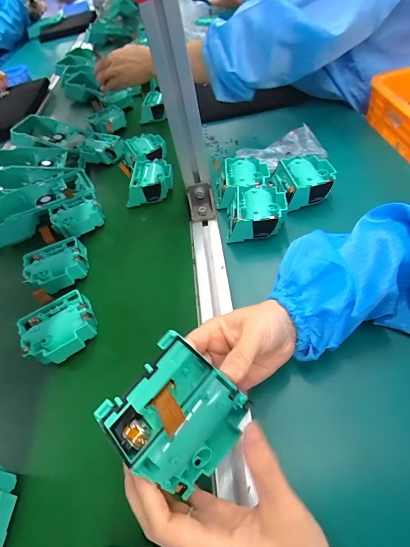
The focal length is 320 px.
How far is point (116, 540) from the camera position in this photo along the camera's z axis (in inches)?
9.84

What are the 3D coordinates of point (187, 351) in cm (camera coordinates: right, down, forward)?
(-1.1, 5.0, 20.7)

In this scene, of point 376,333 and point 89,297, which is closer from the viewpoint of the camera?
point 376,333

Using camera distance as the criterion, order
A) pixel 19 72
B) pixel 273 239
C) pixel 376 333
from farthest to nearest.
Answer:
pixel 19 72 > pixel 273 239 > pixel 376 333

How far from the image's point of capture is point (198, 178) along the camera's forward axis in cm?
47.2

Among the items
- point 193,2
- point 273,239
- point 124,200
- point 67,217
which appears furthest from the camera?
point 193,2

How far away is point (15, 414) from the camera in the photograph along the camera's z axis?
21.73 inches

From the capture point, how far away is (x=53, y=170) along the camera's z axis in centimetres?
61.0

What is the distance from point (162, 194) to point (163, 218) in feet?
0.152

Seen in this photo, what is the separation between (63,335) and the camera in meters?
0.344

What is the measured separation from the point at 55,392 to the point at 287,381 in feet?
0.799

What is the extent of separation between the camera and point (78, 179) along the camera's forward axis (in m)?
0.563

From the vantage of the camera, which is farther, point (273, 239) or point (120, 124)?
point (120, 124)

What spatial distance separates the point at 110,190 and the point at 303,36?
0.402 metres

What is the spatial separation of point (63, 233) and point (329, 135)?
490mm

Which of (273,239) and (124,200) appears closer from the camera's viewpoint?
(273,239)

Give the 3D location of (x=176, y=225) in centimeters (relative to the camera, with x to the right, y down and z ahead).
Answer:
(-4.3, -7.2, 47.7)

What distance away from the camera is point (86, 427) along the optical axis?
0.311 m

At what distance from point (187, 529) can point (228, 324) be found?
134 mm

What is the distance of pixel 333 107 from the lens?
619 millimetres

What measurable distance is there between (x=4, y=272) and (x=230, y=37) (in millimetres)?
578

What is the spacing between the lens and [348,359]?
0.312m

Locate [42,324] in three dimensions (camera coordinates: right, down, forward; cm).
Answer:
(-18.0, 5.6, 35.6)
